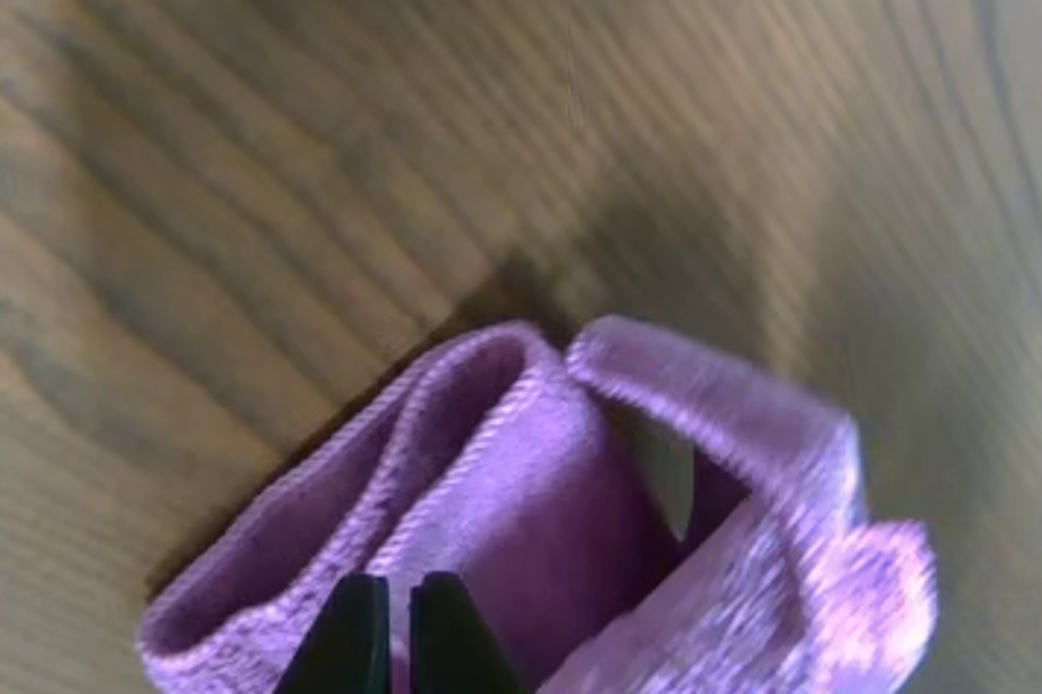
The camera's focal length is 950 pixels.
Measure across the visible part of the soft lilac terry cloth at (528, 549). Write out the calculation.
Real size ≈ 12.6 cm
Edge pixels: (246, 512), (931, 603)
Apparent size = √((931 − 246)² + (603 − 512)²) = 691 px
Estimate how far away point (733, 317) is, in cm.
25.6
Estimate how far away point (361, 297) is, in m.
0.20
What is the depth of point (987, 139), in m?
0.29
